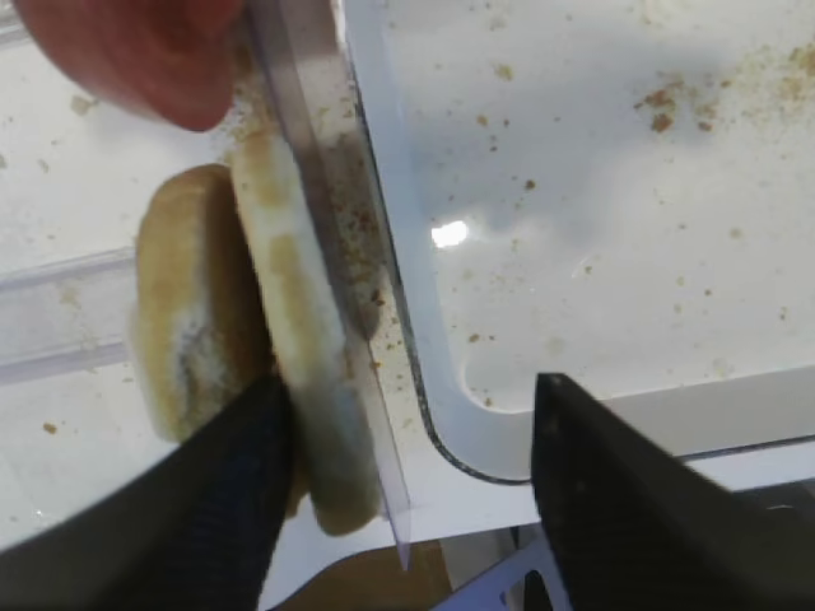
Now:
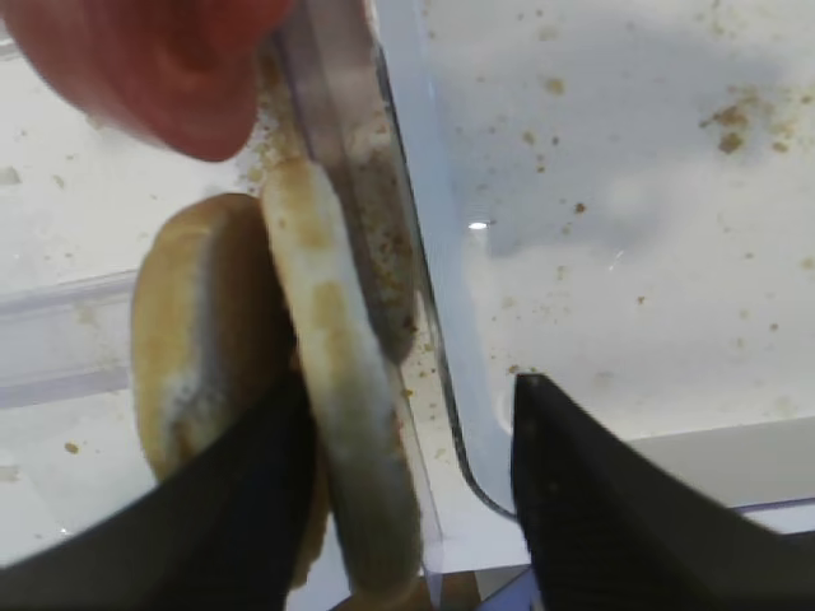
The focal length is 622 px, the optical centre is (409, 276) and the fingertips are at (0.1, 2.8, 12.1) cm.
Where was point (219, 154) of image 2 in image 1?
[200, 125]
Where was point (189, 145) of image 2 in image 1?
[172, 114]
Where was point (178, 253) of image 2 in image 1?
[177, 211]
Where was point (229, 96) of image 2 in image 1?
[208, 76]
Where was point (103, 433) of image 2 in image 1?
[82, 412]
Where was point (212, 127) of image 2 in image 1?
[193, 100]
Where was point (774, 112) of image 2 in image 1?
[698, 95]
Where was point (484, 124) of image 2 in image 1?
[442, 107]
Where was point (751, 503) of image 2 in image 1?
[694, 452]
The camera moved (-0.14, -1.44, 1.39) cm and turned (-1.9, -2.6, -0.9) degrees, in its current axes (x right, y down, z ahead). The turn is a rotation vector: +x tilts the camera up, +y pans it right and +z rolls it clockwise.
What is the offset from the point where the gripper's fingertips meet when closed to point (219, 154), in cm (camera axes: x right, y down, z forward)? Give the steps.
Same point in image 1: (200, 125)
Lens distortion: small
Without the rotation = (200, 125) rotated by (1.9, 2.6, 0.9) degrees = (232, 102)
Parallax in y = 102 - 154 = -52 px
Pixels from centre = 102 - 276 = -174 px
Depth = (focal length × move down - pixels from centre × move ahead) / parallax = (622 × (-1.44) - (-174) × 1.39) / (-52) = (-895.68 - (-241.86)) / (-52) = -653.82 / (-52) = 12.6 cm
Right of the camera = (x - centre x) × depth / focal length = (219 - 409) × 12.6 / 622 = -3.8 cm
Down from the camera = (y - centre y) × depth / focal length = (154 - 276) × 12.6 / 622 = -2.5 cm
From the fingertips = (right, down, depth) - fingertips = (-3.8, -2.5, 12.6) - (0.1, 2.8, 12.1) = (-3.9, -5.3, 0.5) cm
If I closed now, would that point be between the fingertips? no
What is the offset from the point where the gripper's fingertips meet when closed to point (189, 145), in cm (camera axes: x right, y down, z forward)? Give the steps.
Same point in image 1: (172, 114)
Lens distortion: small
Without the rotation = (172, 114) rotated by (1.9, 2.6, 0.9) degrees = (204, 91)
Parallax in y = 91 - 145 = -54 px
Pixels from centre = 91 - 276 = -185 px
Depth = (focal length × move down - pixels from centre × move ahead) / parallax = (622 × (-1.44) - (-185) × 1.39) / (-54) = (-895.68 - (-257.15)) / (-54) = -638.53 / (-54) = 11.8 cm
Right of the camera = (x - centre x) × depth / focal length = (189 - 409) × 11.8 / 622 = -4.2 cm
Down from the camera = (y - centre y) × depth / focal length = (145 - 276) × 11.8 / 622 = -2.5 cm
From the fingertips = (right, down, depth) - fingertips = (-4.2, -2.5, 11.8) - (0.1, 2.8, 12.1) = (-4.3, -5.3, -0.3) cm
If I closed now, would that point be between the fingertips? no
